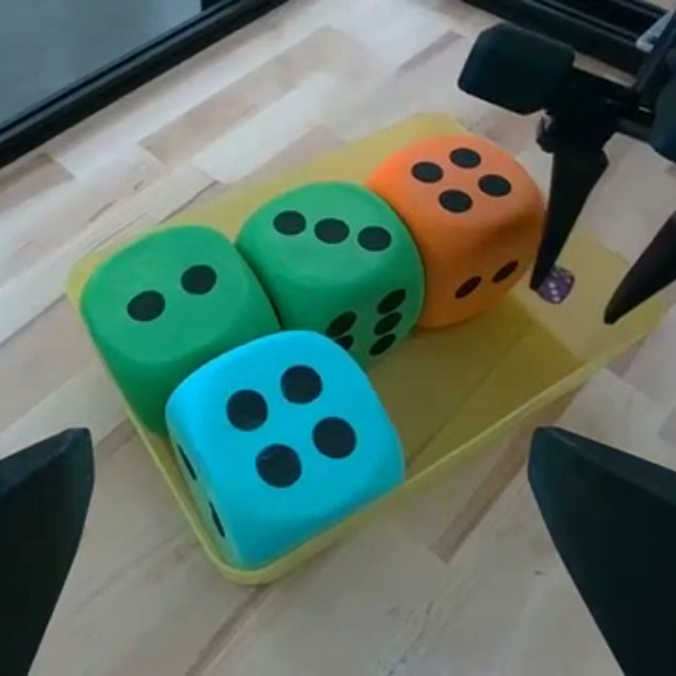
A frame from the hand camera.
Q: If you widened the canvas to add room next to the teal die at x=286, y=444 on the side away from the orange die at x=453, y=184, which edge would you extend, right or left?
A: left
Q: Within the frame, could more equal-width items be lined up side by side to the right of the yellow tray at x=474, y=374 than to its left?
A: no
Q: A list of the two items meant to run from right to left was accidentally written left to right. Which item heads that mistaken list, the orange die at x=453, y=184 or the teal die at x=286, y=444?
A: the teal die
